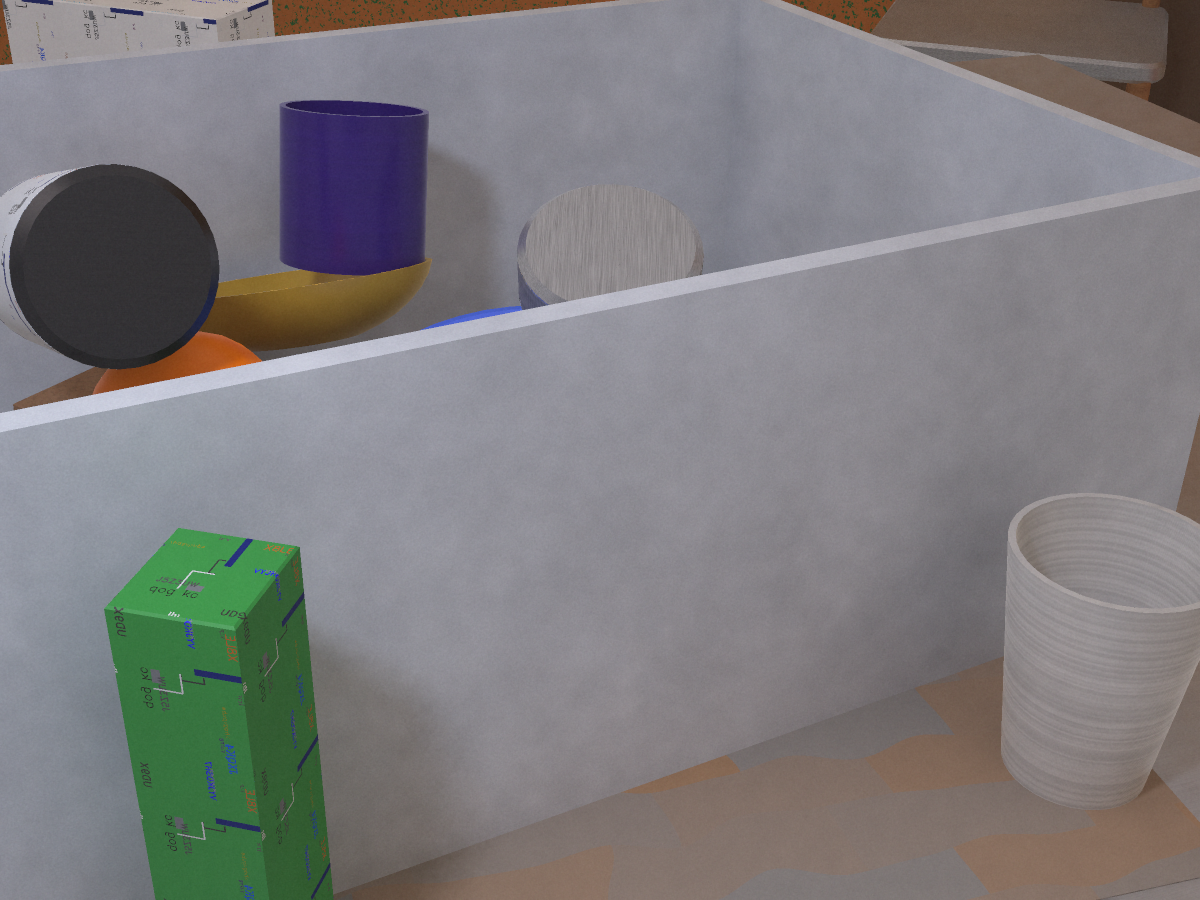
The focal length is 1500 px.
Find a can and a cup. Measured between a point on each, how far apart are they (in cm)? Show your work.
Can: at (105, 265), depth ≈ 53.8 cm
Cup: at (1095, 654), depth ≈ 56.9 cm
Offset across the image ≈ 39.3 cm
Depth offset = 56.9 − 53.8 = 3.1 cm
Straight-line distance = √(offset across the image² + depth offset²) = √(39.3² + 3.1²) = 39.4 cm
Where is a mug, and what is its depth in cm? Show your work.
Position in the image: (352, 186)
Opposite edges: (279, 187), (426, 187)
Size in the image = 426 − 279 = 147 px
Actual size ≈ 7.3 cm
Depth = focal length × actual size / size in the image = 1500 × 7.3 / 147 = 74.5 cm
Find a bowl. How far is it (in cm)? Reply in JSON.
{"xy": [309, 306], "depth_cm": 72.2}
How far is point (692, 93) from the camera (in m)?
0.947
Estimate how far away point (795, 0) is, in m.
2.873
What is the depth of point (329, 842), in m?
0.556
